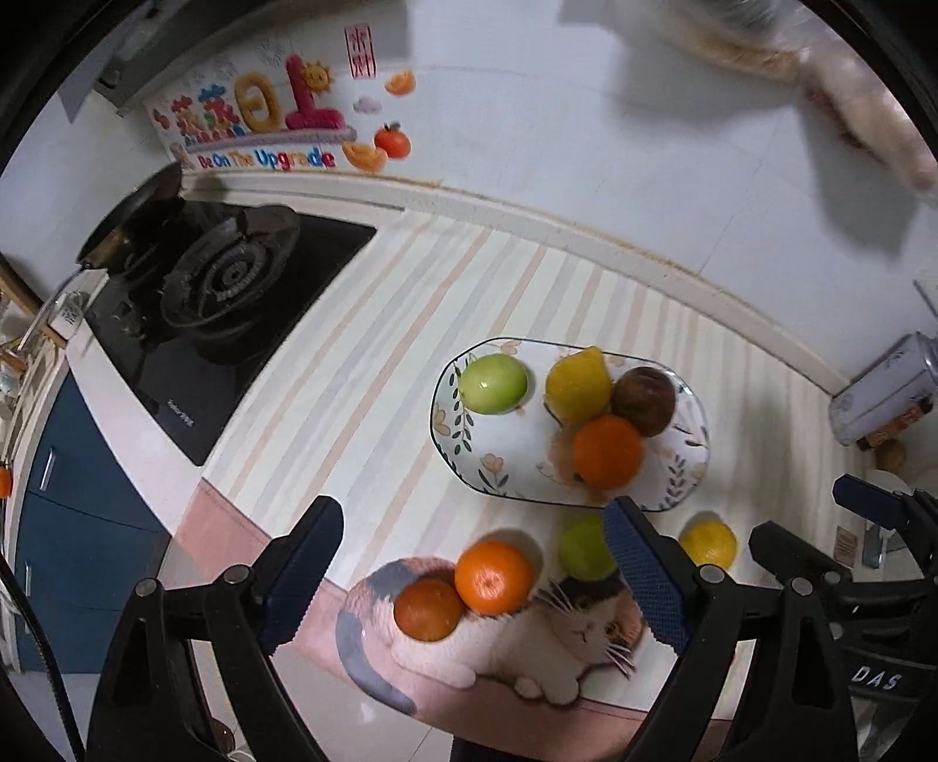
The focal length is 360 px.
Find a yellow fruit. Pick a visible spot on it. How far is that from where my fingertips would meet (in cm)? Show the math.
Where the fingertips would meet: pixel (471, 492), depth ~ 13.1 cm
Yellow fruit: pixel (578, 387), depth ~ 29.6 cm
Ahead = object depth - fingertip depth = 29.6 - 13.1 = 16.5 cm
Right of the fingertips ~ 9.0 cm
Down from the fingertips ~ -4.4 cm
Straight-line distance = sqrt(ahead**2 + right**2 + down**2) = sqrt(16.5**2 + 9.0**2 + (-4.4)**2) = 19.3 cm
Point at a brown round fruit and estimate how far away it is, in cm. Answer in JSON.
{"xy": [428, 606], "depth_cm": 23.4}
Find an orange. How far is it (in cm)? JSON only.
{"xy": [493, 572], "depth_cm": 24.7}
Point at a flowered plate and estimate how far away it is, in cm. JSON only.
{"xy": [513, 453], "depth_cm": 32.7}
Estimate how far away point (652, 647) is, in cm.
24.8
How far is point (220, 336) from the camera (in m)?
0.393
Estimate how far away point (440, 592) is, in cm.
24.5
